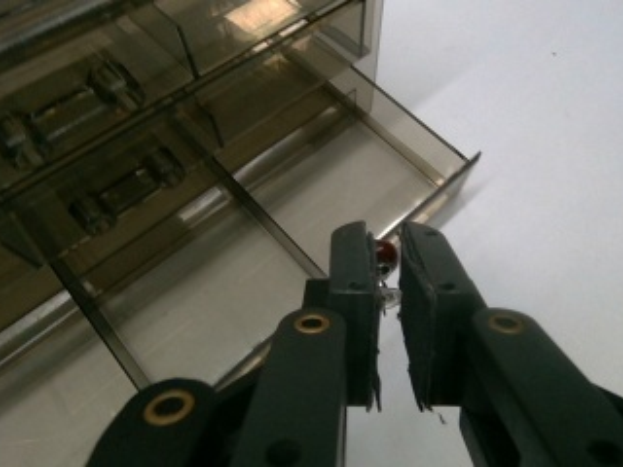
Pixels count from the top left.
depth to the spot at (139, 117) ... 4.9 inches
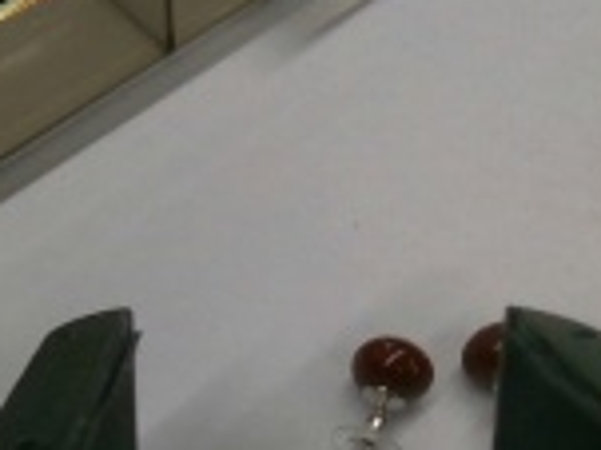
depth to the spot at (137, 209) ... 5.6 inches
